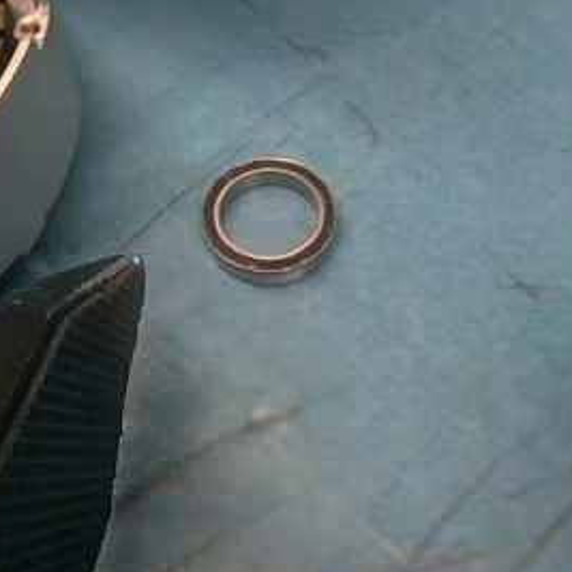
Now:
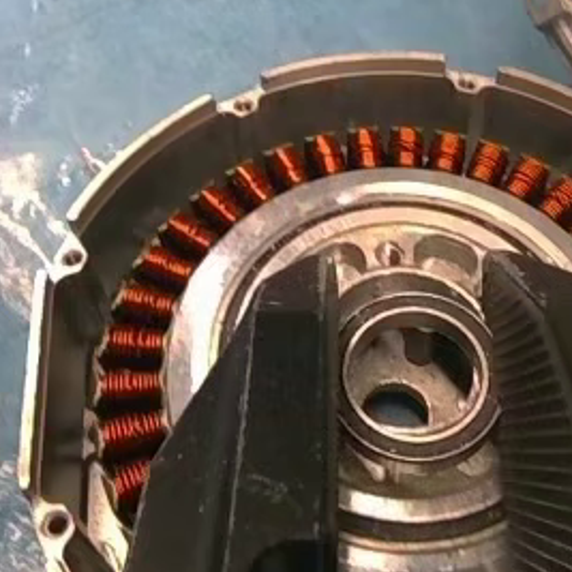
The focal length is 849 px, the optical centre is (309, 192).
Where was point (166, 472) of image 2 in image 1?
on the gripper
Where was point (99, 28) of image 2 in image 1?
out of view
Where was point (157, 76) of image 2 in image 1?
out of view
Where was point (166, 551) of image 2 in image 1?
on the gripper
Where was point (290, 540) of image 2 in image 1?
on the gripper
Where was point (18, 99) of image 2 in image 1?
out of view
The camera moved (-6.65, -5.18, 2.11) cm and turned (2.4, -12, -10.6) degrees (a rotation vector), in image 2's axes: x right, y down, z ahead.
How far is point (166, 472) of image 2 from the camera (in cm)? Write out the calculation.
In image 1: it moves with the camera, so can't triangulate
Depth ≈ 6.7 cm
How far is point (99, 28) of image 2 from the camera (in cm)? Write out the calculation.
In image 1: out of view, so can't triangulate
Depth ≈ 18.4 cm
